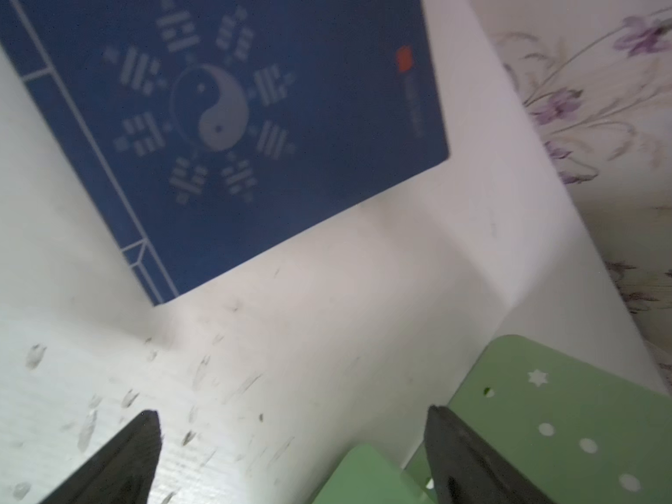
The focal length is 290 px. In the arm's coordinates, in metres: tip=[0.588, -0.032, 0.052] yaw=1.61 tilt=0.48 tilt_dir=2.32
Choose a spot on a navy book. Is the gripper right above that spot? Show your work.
Navy book: pixel (233, 118)
Where the gripper would land: (263, 363)
Offset right in the image ≈ -0.012 m
Offset up in the image ≈ 0.093 m
Image right, in the arm's axes = (cos(yaw), sin(yaw)) = (cos(1.61), sin(1.61)) = (-0.039, 0.999)
Image up, in the arm's axes = (-sin(yaw), cos(yaw)) = (-0.999, -0.039)
Move = offset right × image right + offset up × image up = -0.012 × (-0.039, 0.999) + 0.093 × (-0.999, -0.039) = (-0.092, -0.016) m
Target = tip + move = (0.588, -0.032) + (-0.092, -0.016) = (0.496, -0.048) m
Length of the move = √((-0.092)² + (-0.016)²) = 0.093 m
Lined up (within 0.02 m)? 0.093 ≥ 0.02, so no
